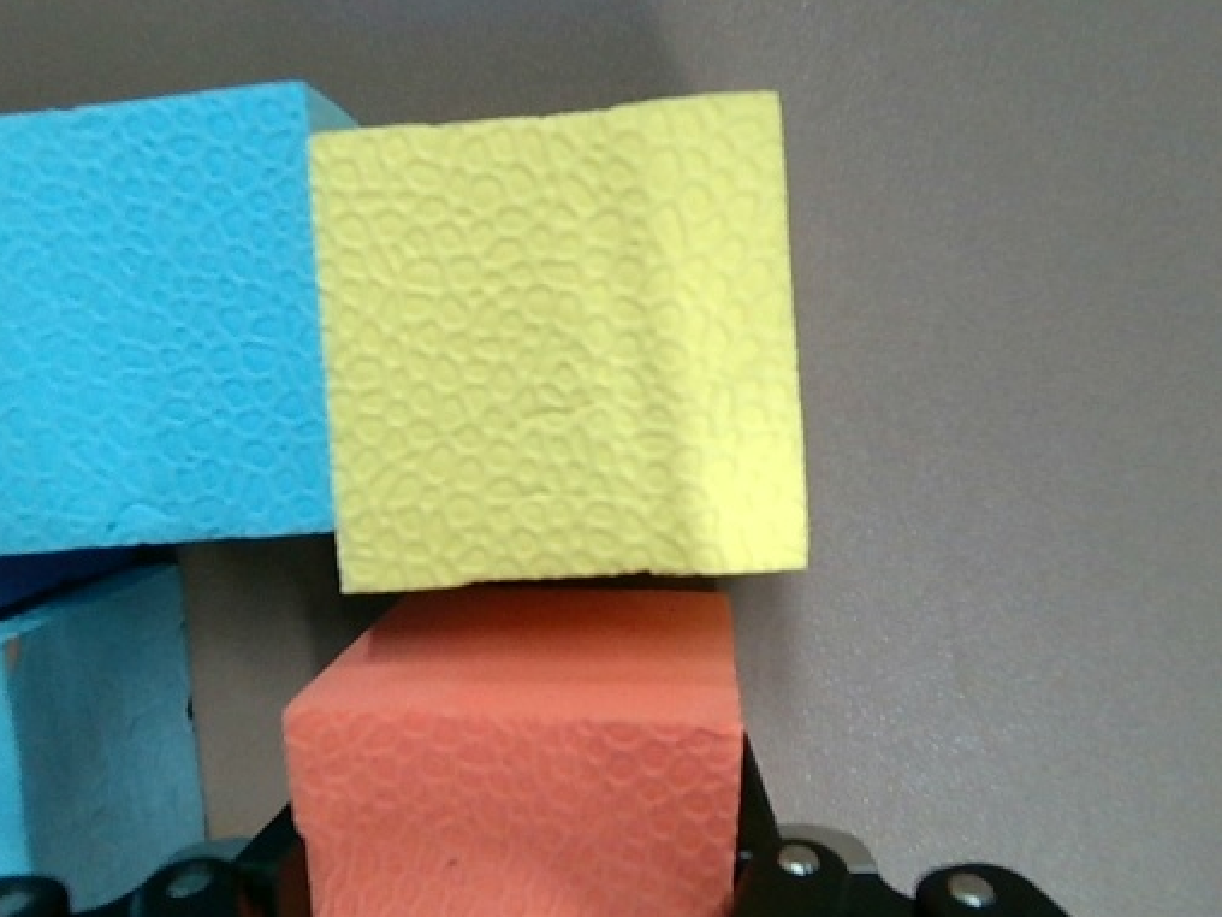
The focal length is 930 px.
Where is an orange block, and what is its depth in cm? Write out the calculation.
Pixel: (515, 764)
Endpoints: (292, 796), (737, 796)
Span in pixels = 737 - 292 = 445 px
Actual span: about 5.6 cm
Depth = focal length * actual span / span in pixels = 930 * 5.6 / 445 = 11.7 cm
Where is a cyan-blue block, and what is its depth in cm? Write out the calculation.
Pixel: (109, 261)
Endpoints: (120, 105), (151, 542)
Span in pixels = sqrt((151 - 120)^2 + (542 - 105)^2) = 438 px
Actual span: about 5.6 cm
Depth = focal length * actual span / span in pixels = 930 * 5.6 / 438 = 11.9 cm
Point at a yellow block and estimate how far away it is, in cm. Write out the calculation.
Pixel: (559, 338)
Endpoints: (326, 361), (792, 329)
Span in pixels = sqrt((792 - 326)^2 + (361 - 329)^2) = 467 px
Actual span: about 5.8 cm
Depth = focal length * actual span / span in pixels = 930 * 5.8 / 467 = 11.6 cm
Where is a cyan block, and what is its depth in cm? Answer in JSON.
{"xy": [25, 742], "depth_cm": 13.1}
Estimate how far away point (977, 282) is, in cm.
17.2
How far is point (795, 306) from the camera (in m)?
0.17
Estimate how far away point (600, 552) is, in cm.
11.6
